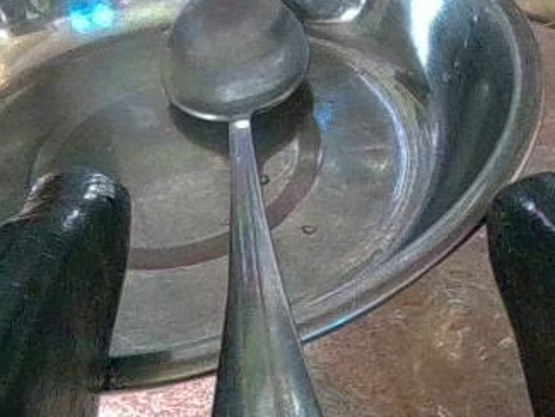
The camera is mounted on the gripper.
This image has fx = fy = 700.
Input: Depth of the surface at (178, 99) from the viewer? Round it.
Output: about 18 centimeters
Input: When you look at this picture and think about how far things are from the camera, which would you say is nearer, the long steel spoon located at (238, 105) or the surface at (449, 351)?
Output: the surface at (449, 351)
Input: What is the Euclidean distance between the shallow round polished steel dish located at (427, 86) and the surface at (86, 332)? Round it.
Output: about 12 centimeters
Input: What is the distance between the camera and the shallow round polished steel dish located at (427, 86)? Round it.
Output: about 17 centimeters
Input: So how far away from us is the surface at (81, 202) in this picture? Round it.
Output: about 9 centimeters
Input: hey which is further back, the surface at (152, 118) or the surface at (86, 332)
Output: the surface at (152, 118)
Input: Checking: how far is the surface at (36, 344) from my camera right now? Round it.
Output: about 6 centimeters
